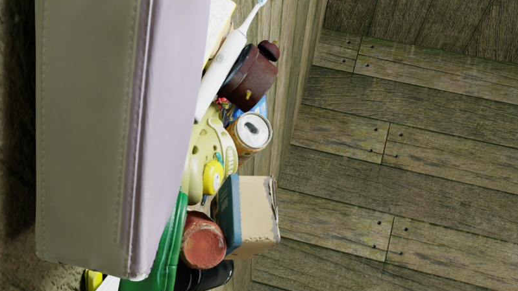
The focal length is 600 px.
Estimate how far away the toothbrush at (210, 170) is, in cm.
108.0
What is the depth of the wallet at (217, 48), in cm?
83.7
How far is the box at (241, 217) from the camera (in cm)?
73.9
